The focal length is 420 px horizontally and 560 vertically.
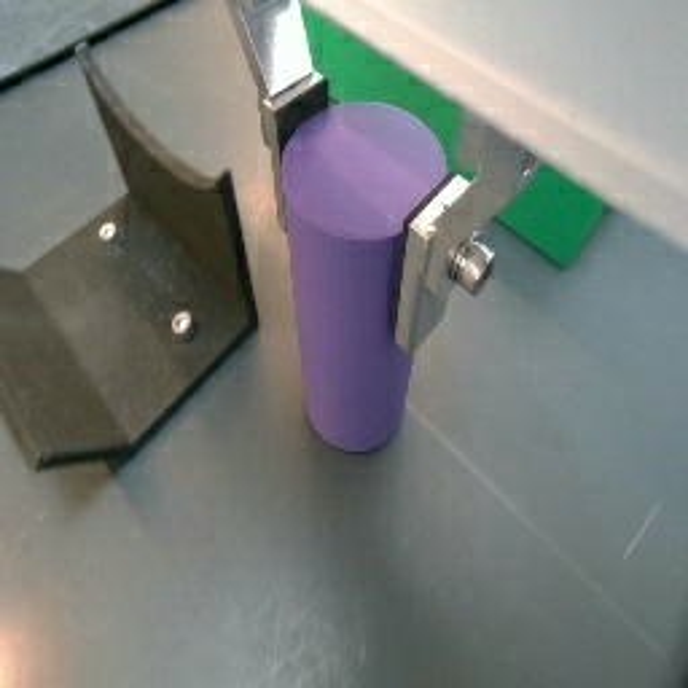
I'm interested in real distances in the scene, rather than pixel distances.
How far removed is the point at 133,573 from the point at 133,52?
33.3 centimetres

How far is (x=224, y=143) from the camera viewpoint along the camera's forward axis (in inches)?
11.78

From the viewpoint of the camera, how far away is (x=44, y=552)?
175 mm

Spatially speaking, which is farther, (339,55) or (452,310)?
(339,55)

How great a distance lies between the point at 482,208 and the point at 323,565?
12.3 cm

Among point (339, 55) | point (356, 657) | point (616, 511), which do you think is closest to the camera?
point (356, 657)

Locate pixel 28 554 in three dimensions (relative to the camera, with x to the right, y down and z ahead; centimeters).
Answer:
(-13.0, 6.7, 17.5)

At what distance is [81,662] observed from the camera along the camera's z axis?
0.16 m

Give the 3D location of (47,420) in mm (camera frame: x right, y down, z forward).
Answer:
(-117, 23, 169)

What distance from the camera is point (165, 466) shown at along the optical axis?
192 millimetres

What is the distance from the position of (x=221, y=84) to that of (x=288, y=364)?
0.696 ft

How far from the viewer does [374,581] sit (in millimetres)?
169

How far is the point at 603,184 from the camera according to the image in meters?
0.07

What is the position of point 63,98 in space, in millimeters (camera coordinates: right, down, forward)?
(-216, -146, 329)

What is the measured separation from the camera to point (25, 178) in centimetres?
28.5

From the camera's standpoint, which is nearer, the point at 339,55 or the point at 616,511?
the point at 616,511

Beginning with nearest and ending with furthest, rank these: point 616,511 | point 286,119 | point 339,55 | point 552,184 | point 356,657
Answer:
point 286,119 < point 356,657 < point 616,511 < point 552,184 < point 339,55

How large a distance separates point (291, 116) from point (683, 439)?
8.13 inches

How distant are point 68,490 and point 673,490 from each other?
0.27 metres

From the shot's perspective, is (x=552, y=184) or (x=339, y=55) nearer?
(x=552, y=184)

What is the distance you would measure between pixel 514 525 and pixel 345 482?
74 mm

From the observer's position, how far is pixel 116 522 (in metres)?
0.18

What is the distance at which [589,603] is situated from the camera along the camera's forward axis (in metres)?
0.16
